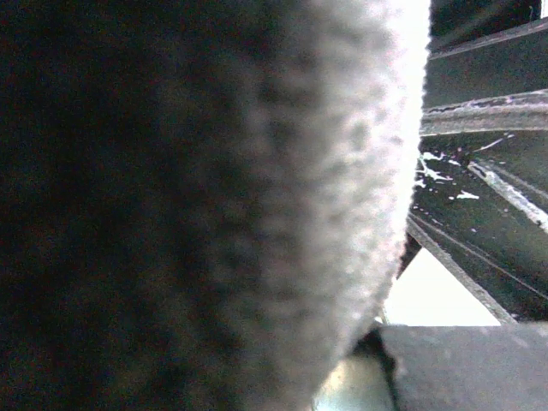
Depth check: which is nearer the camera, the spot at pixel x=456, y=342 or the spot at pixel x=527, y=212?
spot at pixel x=456, y=342
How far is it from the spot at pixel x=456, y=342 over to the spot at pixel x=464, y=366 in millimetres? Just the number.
2
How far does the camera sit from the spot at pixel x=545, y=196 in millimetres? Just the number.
75
